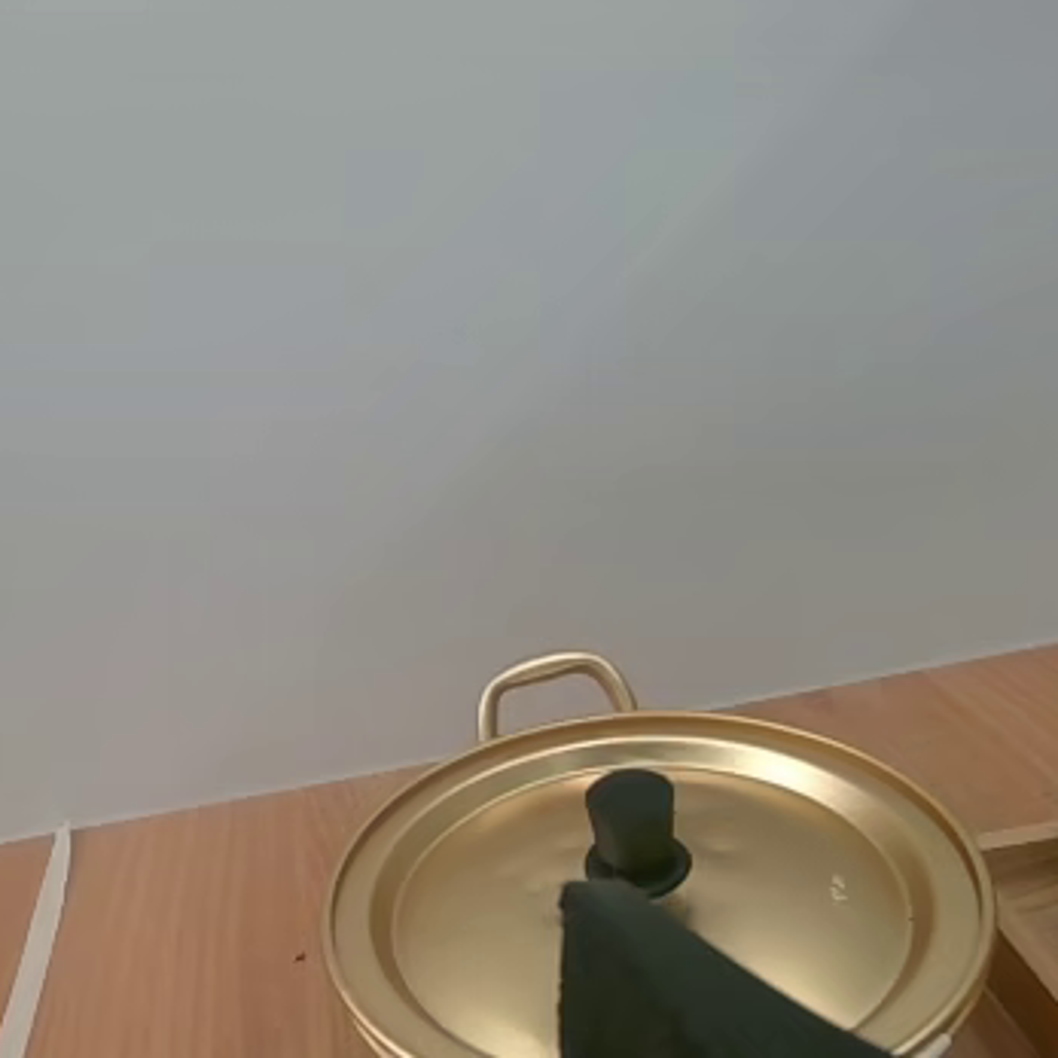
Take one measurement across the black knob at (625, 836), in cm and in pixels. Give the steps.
True size ≈ 2.1 cm
Edges: (593, 836), (675, 836)
Size in pixels = 675 - 593 = 82 px
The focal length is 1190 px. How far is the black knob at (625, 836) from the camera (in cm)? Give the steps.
Distance from the camera = focal length * true size / size in pixels = 1190 * 2.1 / 82 = 30.5 cm
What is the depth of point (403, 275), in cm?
43.5
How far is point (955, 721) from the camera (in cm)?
48.5
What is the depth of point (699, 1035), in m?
0.083
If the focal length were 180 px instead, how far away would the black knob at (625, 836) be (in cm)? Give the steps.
Distance from the camera = focal length * true size / size in pixels = 180 * 2.1 / 82 = 4.6 cm
